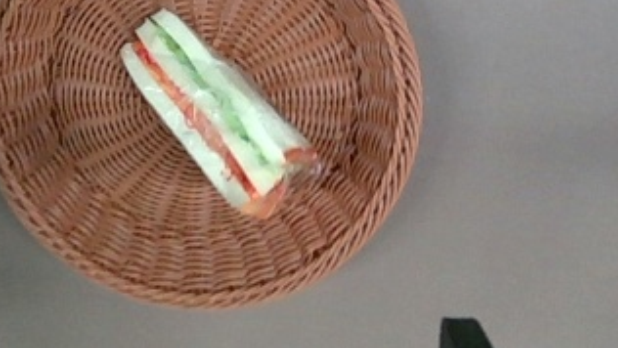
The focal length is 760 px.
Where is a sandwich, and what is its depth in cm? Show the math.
Location: (223, 122)
Edge pixels: (182, 142), (247, 79)
Apparent size = √((247 - 182)² + (142 - 79)²) = 91 px
Real size ≈ 5.7 cm
Depth = focal length · real size / apparent size = 760 · 5.7 / 91 = 47.6 cm
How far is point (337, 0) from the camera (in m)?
0.51
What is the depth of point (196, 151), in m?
0.45
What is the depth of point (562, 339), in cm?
61.2
